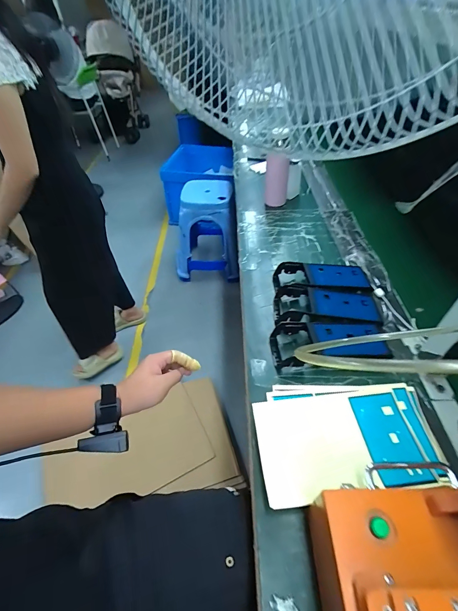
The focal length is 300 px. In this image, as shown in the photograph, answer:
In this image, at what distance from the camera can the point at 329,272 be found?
71.1 cm

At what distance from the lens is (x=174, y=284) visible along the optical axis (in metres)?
1.930

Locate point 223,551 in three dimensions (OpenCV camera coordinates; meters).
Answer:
(-0.008, 0.343, 0.418)

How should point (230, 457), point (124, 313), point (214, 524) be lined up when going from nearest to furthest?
point (214, 524) < point (230, 457) < point (124, 313)

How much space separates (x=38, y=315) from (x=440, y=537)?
2.038 metres

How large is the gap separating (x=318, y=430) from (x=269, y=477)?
0.340ft

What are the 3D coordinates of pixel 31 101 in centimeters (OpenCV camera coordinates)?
(-49.7, -51.3, 75.5)

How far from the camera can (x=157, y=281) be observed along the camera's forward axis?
1.952 meters

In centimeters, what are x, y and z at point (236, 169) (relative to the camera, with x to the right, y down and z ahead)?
(3.0, -57.0, 125.7)

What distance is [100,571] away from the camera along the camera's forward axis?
0.372 m

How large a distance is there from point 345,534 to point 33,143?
1122 mm

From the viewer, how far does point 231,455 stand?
1.116 m

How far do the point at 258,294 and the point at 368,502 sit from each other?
0.459 m

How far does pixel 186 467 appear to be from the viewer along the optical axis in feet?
3.643

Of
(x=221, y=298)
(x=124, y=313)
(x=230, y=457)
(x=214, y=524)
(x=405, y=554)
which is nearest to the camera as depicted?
(x=405, y=554)

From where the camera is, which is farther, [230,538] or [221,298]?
[221,298]

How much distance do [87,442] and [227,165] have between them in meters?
2.444

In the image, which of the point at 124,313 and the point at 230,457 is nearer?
the point at 230,457

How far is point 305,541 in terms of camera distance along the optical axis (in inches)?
15.01

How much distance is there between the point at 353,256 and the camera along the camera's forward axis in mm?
788

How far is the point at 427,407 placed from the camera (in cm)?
49.9

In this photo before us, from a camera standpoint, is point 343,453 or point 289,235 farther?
point 289,235

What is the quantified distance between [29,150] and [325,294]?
2.856ft
